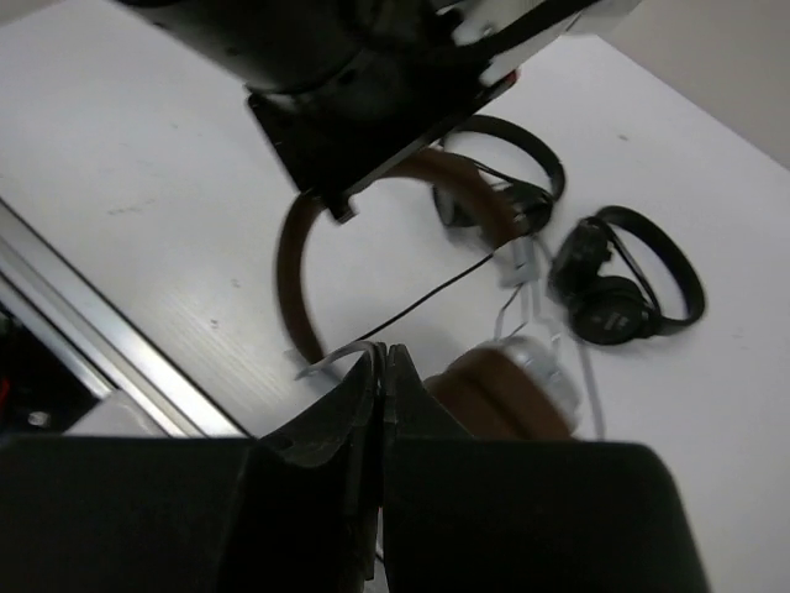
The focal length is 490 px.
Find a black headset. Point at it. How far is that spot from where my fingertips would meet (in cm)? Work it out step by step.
Where the fingertips would meet: pixel (386, 355), depth ≈ 14.9 cm
Black headset: pixel (610, 314), depth ≈ 44.5 cm
Ahead = object depth − fingertip depth = 44.5 − 14.9 = 29.6 cm
Right of the fingertips ≈ 19.4 cm
Down from the fingertips ≈ 0.1 cm
Straight-line distance = √(ahead² + right² + down²) = √(29.6² + 19.4² + 0.1²) = 35.4 cm
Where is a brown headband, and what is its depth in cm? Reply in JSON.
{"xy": [437, 167], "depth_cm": 27.7}
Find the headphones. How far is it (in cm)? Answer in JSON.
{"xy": [506, 389], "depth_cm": 24.0}
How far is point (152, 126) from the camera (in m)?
0.486
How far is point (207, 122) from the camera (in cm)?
50.0
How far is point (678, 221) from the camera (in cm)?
56.9
